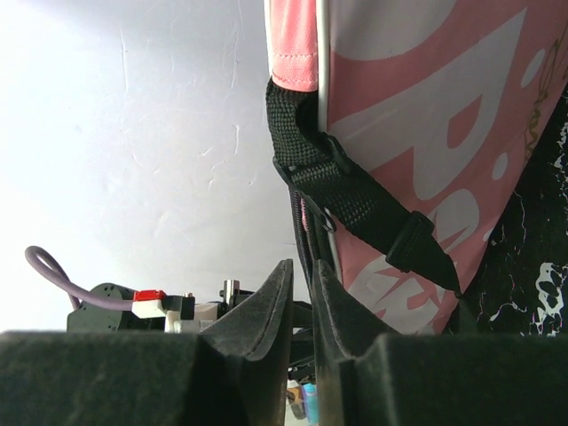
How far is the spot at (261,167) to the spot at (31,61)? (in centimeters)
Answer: 42.9
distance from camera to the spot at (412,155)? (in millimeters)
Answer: 164
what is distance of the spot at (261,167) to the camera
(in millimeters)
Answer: 813
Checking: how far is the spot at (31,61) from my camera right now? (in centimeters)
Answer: 64.9
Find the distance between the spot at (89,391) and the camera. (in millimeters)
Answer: 31
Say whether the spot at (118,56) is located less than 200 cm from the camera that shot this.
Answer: Yes.
